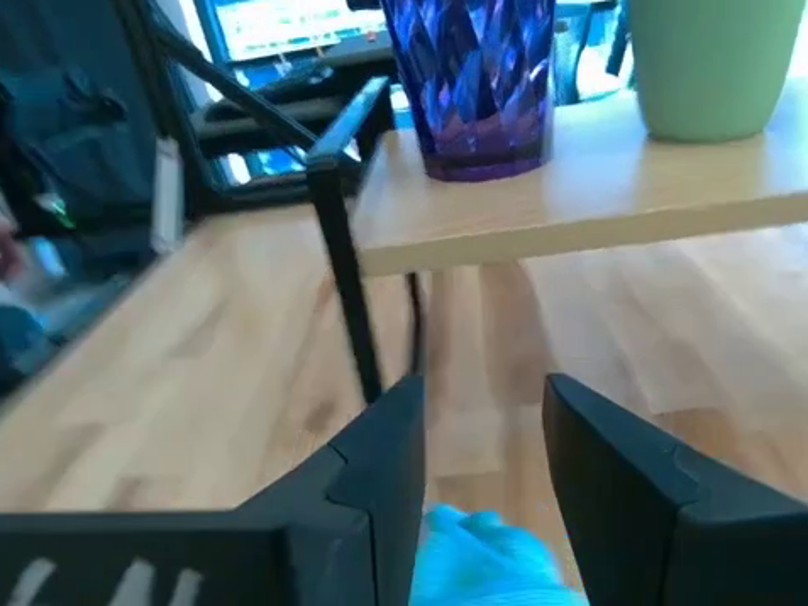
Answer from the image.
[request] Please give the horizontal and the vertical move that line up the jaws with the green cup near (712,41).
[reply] right by 9.9 cm and up by 7.7 cm
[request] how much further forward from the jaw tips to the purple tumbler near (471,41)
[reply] roughly 14.2 cm
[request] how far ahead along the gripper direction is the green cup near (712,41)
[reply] roughly 14.6 cm
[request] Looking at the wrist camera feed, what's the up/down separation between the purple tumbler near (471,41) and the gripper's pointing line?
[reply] up by 7.6 cm
